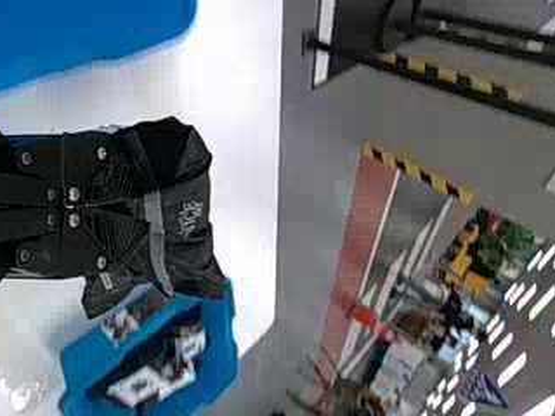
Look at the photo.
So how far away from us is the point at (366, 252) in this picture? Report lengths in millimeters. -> 4337 mm.
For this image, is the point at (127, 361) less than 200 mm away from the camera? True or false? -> False.
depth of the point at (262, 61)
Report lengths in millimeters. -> 457 mm.
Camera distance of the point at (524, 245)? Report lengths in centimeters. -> 974.0 cm.
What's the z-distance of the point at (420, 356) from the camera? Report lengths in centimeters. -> 851.7 cm.
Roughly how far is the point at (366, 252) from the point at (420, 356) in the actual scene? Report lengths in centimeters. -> 550.7 cm.
